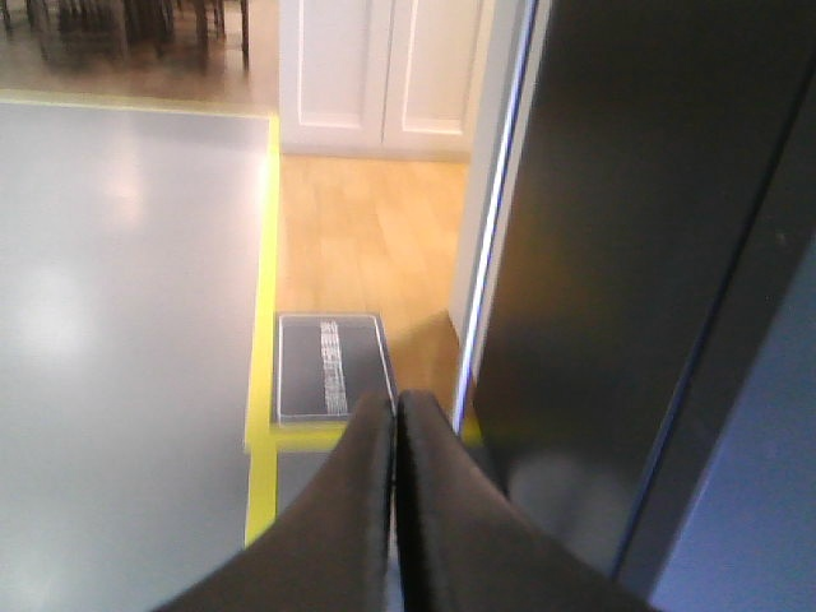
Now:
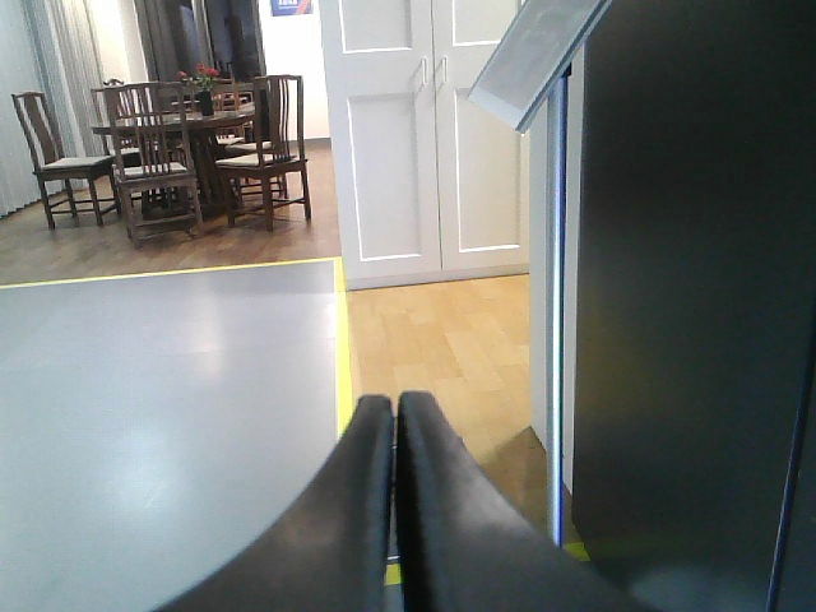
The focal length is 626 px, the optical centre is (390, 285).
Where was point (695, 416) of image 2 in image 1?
[605, 322]
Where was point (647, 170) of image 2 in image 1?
[610, 70]
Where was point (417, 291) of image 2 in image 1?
[354, 164]
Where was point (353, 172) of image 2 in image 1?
[301, 23]
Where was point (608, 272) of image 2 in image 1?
[550, 172]
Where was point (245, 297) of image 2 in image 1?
[170, 145]
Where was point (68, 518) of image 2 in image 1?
out of view
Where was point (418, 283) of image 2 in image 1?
[356, 156]
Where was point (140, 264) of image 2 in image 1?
[55, 91]
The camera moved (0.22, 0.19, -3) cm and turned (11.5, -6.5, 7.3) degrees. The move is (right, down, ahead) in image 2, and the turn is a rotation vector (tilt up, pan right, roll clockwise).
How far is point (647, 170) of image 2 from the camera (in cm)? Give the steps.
Match in image 1: (610, 70)
Lens distortion: small
With the camera's turn undone = (610, 70) rotated by (-11.5, 6.5, -7.3) degrees = (658, 167)
Parallax in x = 658 - 647 = 11 px
Pixels from centre = 658 - 390 = 268 px
Depth = (focal length × move right - pixels from centre × move ahead) / parallax = (626 × 0.22 - 268 × (-3)) / 11 = (137.72 - (-804)) / 11 = 941.72 / 11 = 85.6 cm
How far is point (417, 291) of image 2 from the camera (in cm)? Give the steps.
Match in image 1: (354, 164)
Lens distortion: small
With the camera's turn undone = (354, 164) rotated by (-11.5, 6.5, -7.3) degrees = (418, 292)
Parallax in x = 418 - 417 = 1 px, too small to triangulate
Depth ≈ 246.3 cm
